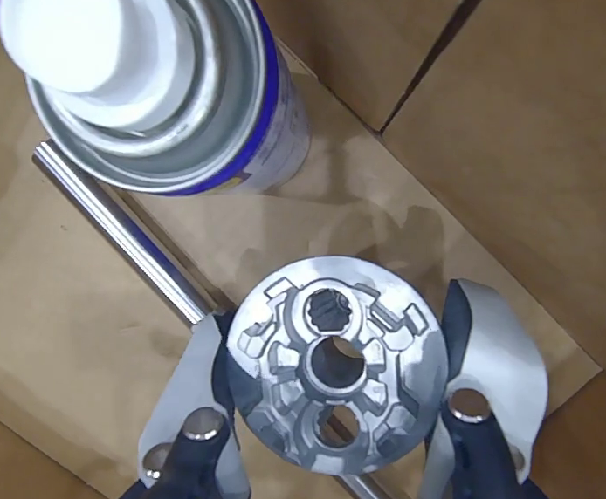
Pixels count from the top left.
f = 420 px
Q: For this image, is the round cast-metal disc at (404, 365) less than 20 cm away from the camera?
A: yes
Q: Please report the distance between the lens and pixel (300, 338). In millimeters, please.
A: The depth is 105 mm.
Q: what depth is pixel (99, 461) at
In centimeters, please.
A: Maybe 20.9 cm.
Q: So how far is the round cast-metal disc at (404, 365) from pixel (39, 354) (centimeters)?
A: About 18.0 cm.
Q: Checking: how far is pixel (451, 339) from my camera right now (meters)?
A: Maybe 0.099 m.
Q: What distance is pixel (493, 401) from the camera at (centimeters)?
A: Pixel (493, 401) sits about 8.3 cm away.
